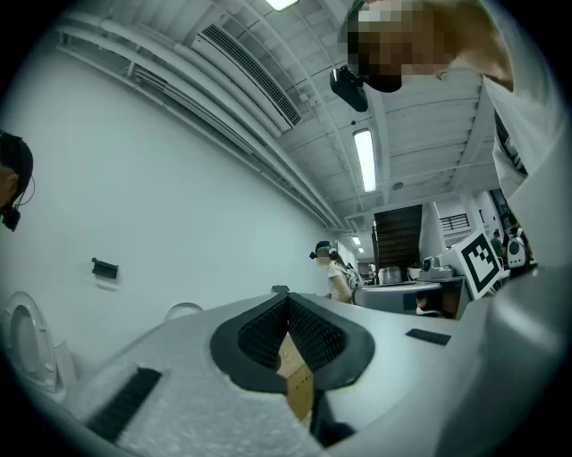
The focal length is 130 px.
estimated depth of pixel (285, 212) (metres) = 2.328
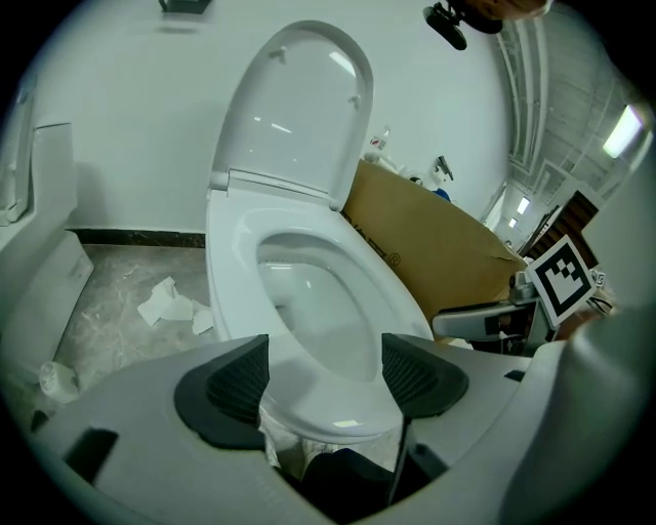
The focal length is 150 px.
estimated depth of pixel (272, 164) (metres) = 0.355
